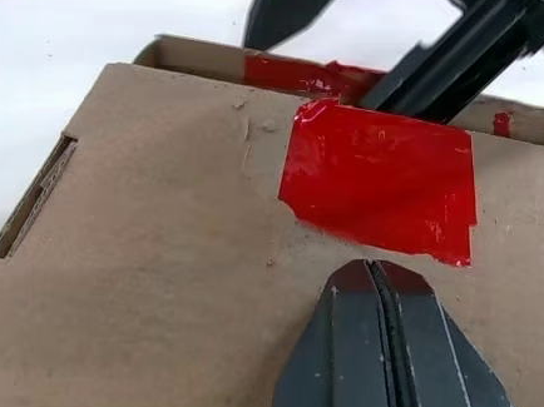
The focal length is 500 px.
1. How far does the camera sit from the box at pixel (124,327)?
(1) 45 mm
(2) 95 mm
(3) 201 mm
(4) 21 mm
2
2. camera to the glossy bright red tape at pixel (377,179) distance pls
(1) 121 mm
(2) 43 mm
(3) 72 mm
1
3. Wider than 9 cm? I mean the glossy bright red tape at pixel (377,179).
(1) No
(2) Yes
1
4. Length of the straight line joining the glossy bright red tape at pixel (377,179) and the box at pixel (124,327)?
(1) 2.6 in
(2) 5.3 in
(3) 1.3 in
1
